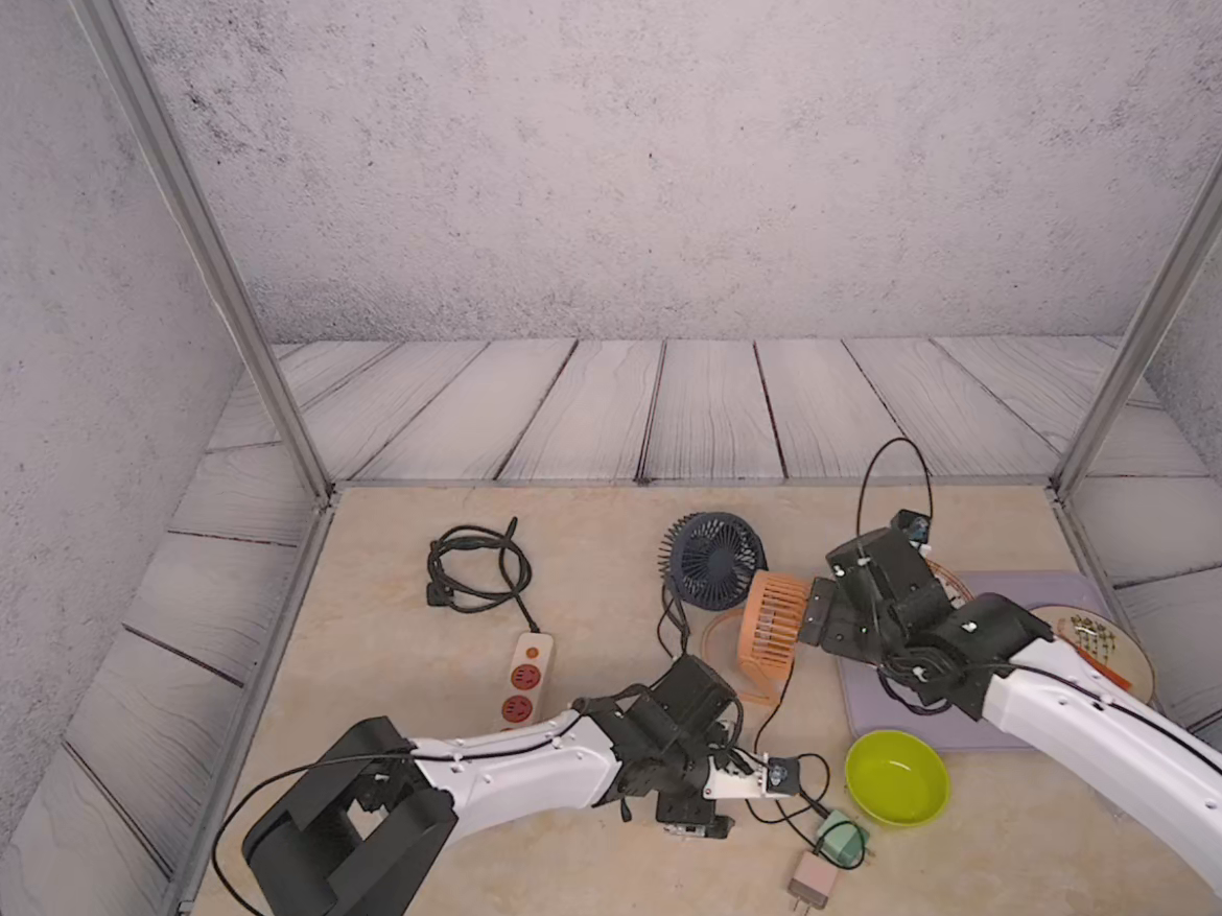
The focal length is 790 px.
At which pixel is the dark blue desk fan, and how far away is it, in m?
(709, 560), 1.019 m
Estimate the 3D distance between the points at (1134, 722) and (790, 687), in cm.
53.7
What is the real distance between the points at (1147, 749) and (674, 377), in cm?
78.9
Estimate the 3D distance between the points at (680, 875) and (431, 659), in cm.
42.3
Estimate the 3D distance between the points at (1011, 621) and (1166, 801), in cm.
14.6
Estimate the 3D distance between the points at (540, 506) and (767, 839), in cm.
59.7
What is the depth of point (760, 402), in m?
1.159
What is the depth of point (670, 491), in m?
1.240
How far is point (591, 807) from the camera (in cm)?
62.5
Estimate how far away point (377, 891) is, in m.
0.448
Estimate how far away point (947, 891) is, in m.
0.841
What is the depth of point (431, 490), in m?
1.240
